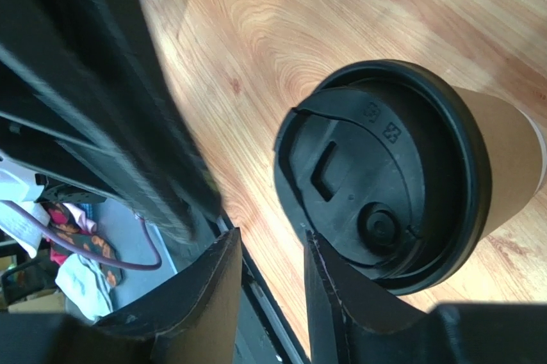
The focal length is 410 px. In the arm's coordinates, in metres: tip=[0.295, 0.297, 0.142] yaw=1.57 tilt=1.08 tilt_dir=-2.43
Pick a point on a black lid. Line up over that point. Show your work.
Black lid: pixel (384, 173)
Spot straight below the gripper: (453, 199)
Offset right in the picture ≈ 0.032 m, ignoring height (the point only appears left of the landing spot because of the viewpoint)
Offset up in the picture ≈ 0.025 m
Picture right, in the arm's axes = (cos(yaw), sin(yaw)) = (cos(1.57), sin(1.57)) = (0.001, 1.000)
Picture up, in the arm's axes = (-sin(yaw), cos(yaw)) = (-1.000, 0.001)
Move = offset right · picture right + offset up · picture up = 0.032 · (0.001, 1.000) + 0.025 · (-1.000, 0.001) = (-0.025, 0.032) m
Goal = tip + move = (0.295, 0.297) + (-0.025, 0.032) = (0.270, 0.329) m
Distance to move = √((-0.025)² + 0.032²) = 0.041 m
Lined up already (within 0.02 m)? 0.041 ≥ 0.02, so no
